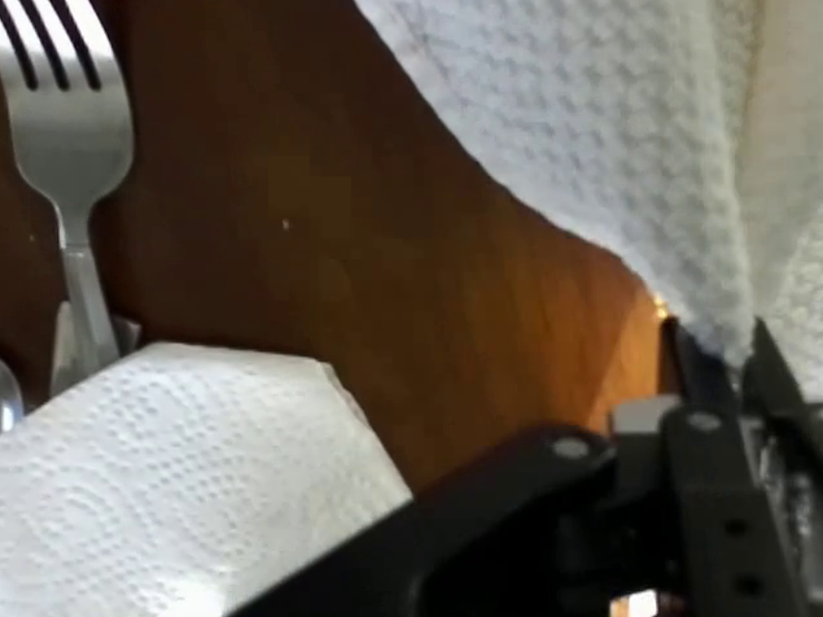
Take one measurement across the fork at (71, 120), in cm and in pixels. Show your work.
Real span ≈ 2.9 cm
Endpoints: (13, 140), (129, 102)
Span in the image = √((129 - 13)² + (140 - 102)²) = 122 px
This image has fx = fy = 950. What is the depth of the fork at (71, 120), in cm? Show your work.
Depth = focal length × real span / span in the image = 950 × 2.9 / 122 = 22.6 cm
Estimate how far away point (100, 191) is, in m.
0.220
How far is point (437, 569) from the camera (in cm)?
9.7
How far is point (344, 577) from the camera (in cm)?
9.7
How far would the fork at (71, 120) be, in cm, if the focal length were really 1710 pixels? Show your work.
Depth = focal length × real span / span in the image = 1710 × 2.9 / 122 = 40.6 cm
